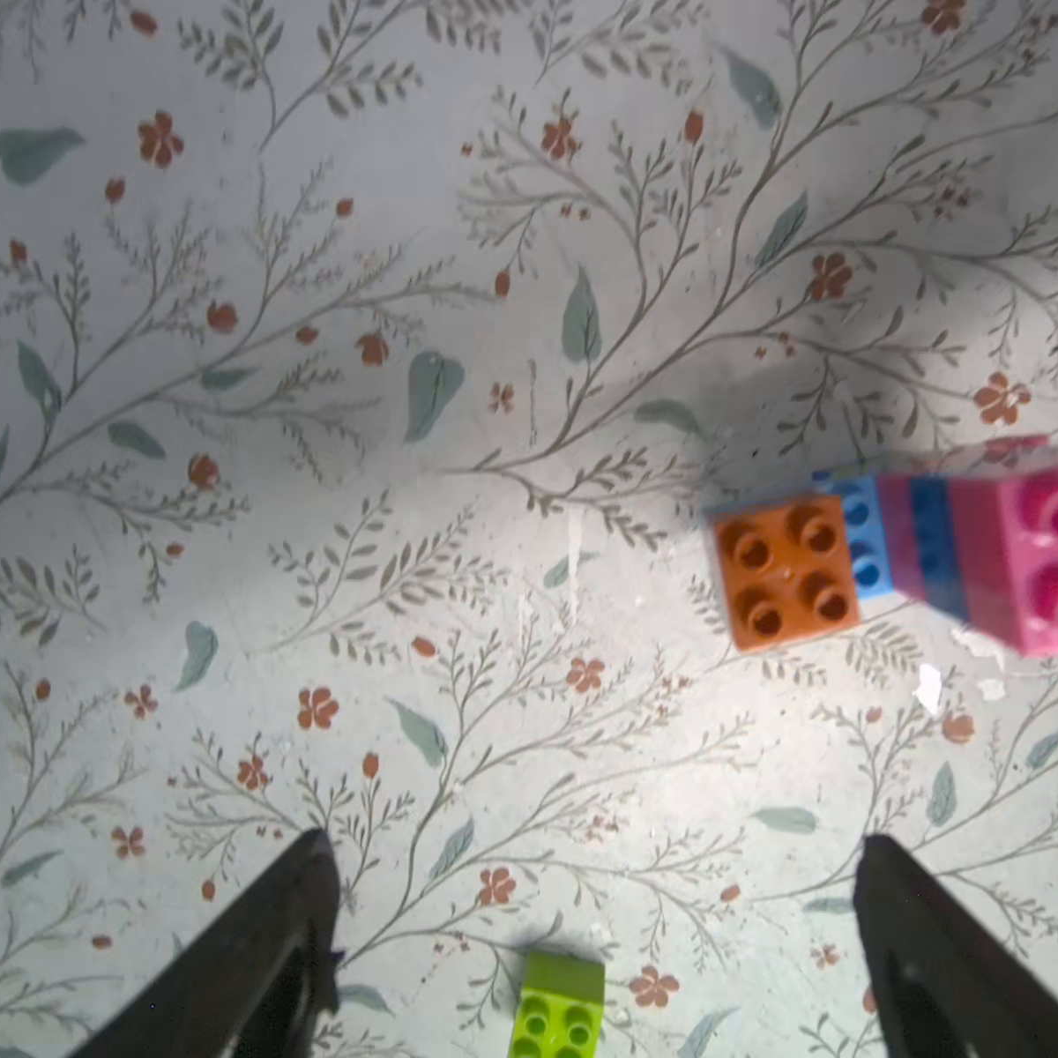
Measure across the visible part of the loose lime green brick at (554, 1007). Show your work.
Physical span ≈ 3.1 cm
Edges: (519, 1002), (603, 1016)
Span in the image = √((603 − 519)² + (1016 − 1002)²) = 85 px
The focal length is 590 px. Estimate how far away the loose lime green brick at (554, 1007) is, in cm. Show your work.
Depth = focal length × physical span ÷ span in the image = 590 × 3.1 ÷ 85 = 21.5 cm
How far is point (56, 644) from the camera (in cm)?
22.7
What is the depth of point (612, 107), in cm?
20.9
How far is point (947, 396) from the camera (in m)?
0.216
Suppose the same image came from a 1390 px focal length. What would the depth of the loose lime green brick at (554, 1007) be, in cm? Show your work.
Depth = focal length × physical span ÷ span in the image = 1390 × 3.1 ÷ 85 = 50.7 cm
